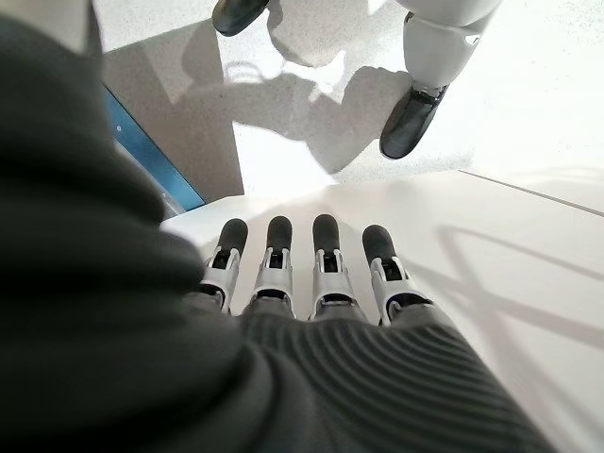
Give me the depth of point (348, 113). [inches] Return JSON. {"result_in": 21.9}
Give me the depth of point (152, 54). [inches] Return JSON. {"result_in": 22.6}
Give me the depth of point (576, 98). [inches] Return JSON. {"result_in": 18.7}
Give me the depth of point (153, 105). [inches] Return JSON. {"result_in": 24.3}
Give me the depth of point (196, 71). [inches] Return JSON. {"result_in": 22.8}
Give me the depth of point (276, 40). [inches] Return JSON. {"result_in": 21.2}
